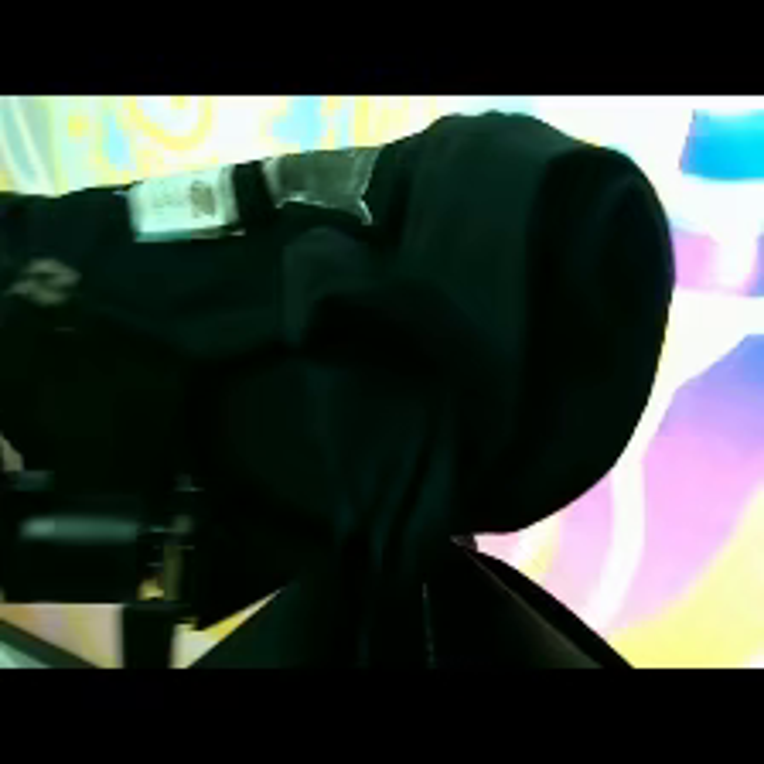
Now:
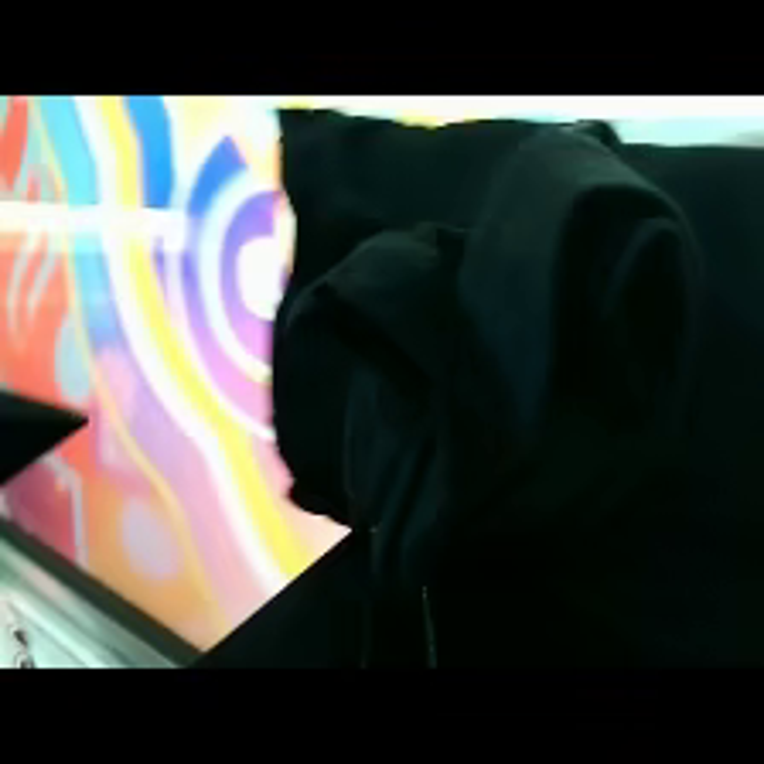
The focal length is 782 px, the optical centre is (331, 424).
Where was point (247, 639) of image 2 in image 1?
on the gripper
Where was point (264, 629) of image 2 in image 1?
on the gripper
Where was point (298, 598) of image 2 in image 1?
on the gripper
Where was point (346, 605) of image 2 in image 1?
on the gripper
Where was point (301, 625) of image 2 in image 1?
on the gripper
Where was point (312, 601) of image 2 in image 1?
on the gripper
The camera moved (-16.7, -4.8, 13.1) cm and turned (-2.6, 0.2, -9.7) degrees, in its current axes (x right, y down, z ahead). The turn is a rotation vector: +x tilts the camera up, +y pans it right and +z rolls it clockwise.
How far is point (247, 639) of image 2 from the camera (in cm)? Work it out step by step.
In image 1: it moves with the camera, so can't triangulate
Depth by eye ≈ 11.3 cm
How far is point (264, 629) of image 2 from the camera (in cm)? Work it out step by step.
In image 1: it moves with the camera, so can't triangulate
Depth by eye ≈ 11.7 cm
